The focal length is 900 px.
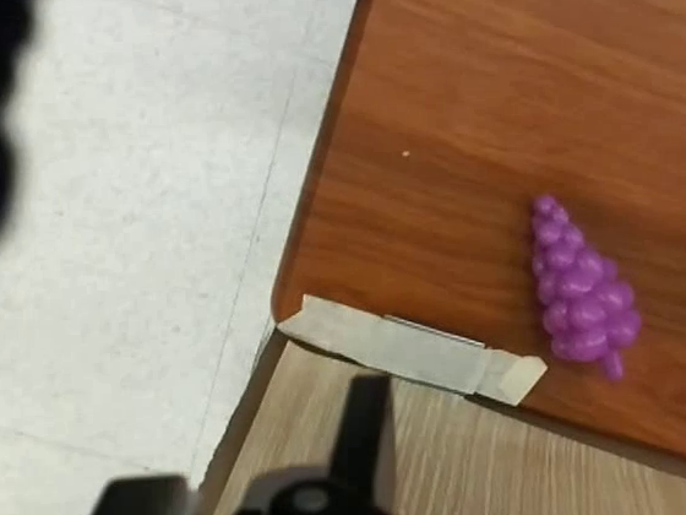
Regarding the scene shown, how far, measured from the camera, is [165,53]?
1152 millimetres

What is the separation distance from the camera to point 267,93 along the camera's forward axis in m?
1.15

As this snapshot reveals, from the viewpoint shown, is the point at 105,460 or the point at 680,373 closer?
the point at 680,373

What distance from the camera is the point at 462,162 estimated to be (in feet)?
1.30

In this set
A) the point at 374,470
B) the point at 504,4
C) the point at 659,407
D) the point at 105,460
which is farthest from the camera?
the point at 105,460

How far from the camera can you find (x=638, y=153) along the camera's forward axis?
38.3 centimetres

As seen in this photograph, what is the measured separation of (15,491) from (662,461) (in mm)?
1109

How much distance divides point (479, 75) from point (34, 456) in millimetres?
1098

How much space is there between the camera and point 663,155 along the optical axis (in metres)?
0.38

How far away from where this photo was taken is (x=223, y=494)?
34.3cm

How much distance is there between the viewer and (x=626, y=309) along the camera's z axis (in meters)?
0.37

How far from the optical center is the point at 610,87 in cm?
37.9

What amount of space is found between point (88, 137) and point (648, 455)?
0.92 m

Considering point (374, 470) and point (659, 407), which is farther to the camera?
point (659, 407)

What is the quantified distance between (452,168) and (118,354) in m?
0.94

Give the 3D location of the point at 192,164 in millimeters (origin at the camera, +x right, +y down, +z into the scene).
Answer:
(-184, -115, 1183)

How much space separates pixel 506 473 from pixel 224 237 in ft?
2.79

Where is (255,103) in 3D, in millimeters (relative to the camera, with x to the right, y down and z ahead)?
(-104, -190, 1155)

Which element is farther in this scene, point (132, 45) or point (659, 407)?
point (132, 45)

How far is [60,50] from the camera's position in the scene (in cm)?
116.4

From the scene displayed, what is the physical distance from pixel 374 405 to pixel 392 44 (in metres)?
0.27

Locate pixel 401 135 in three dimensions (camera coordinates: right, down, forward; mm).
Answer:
(26, -53, 398)

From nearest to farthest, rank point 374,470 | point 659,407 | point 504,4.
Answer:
point 374,470 < point 504,4 < point 659,407
